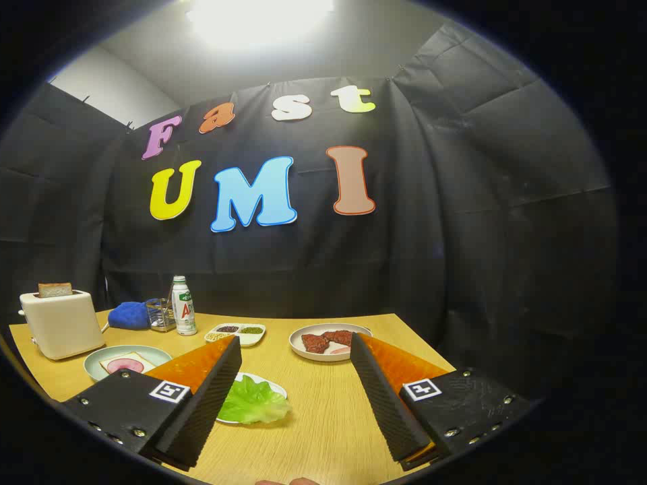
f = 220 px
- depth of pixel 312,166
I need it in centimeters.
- Roughly 78.6 centimeters from the viewpoint.
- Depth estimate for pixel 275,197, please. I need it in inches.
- The camera is 30.6 inches from pixel 275,197.
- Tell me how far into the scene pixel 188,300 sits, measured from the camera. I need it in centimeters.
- About 53.4 centimeters from the camera.
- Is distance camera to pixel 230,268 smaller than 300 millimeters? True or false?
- False
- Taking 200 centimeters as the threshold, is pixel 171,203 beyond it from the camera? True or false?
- False
